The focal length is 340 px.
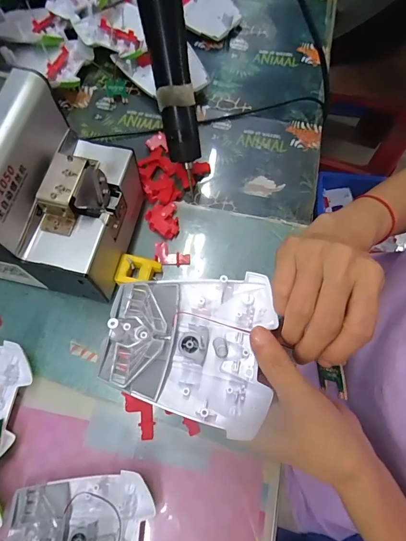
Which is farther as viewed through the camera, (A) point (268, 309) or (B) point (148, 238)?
(B) point (148, 238)

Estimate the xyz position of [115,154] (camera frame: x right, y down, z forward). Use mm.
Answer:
(-77, -102, 303)

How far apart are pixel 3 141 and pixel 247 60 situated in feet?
1.126

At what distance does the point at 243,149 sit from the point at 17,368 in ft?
1.077

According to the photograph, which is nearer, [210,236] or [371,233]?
[371,233]

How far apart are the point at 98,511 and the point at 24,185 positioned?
0.259m

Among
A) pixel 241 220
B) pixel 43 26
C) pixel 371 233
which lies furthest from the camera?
pixel 43 26

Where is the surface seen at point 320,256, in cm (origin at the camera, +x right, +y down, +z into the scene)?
(7.4, -0.9, 21.6)

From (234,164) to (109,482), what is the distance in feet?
1.104

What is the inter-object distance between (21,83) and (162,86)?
125mm

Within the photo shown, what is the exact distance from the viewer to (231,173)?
0.395 meters

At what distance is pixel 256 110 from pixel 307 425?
36.6cm

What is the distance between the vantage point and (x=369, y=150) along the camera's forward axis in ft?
4.459

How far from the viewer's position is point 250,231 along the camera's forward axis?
37.0cm

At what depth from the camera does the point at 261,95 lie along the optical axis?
1.427ft

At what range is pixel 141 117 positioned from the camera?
421 mm

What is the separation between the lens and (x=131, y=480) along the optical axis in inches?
10.53

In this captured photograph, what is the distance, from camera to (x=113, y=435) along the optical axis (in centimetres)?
29.8

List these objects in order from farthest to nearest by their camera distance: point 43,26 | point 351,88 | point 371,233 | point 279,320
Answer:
point 351,88 > point 43,26 > point 371,233 > point 279,320

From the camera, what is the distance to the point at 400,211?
1.173 feet

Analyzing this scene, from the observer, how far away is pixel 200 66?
42.3 cm

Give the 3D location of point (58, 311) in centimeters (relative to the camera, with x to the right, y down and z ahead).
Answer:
(-14.0, 4.0, 33.5)
